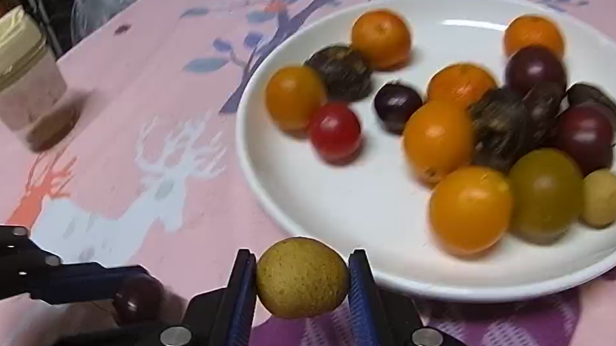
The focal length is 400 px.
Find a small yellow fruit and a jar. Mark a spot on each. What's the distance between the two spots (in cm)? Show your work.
Small yellow fruit: pixel (301, 280), depth ≈ 11.1 cm
Jar: pixel (11, 67), depth ≈ 27.1 cm
Difference across the image ≈ 27.2 cm
Depth difference = 27.1 − 11.1 = 16.0 cm
Distance = √(difference across the image² + depth difference²) = √(27.2² + 16.0²) = 31.6 cm
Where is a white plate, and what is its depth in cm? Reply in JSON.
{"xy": [371, 206], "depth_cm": 19.9}
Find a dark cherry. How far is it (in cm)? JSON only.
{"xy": [534, 64], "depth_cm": 19.7}
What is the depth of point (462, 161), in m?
0.18
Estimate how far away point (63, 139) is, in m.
0.34
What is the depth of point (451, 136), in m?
0.18
